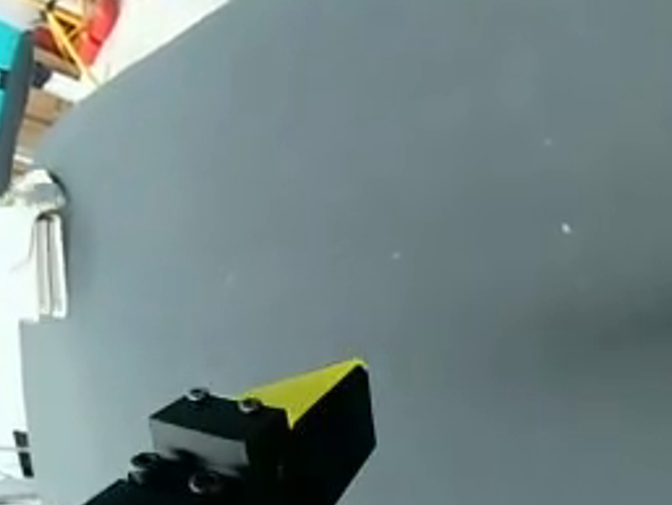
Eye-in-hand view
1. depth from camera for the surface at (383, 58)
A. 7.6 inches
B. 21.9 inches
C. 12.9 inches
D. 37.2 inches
C.
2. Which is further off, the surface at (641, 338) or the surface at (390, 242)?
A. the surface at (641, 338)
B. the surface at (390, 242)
B.
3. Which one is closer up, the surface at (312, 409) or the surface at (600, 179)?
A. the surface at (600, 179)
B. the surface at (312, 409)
B.
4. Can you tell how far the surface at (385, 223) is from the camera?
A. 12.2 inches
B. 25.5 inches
A.
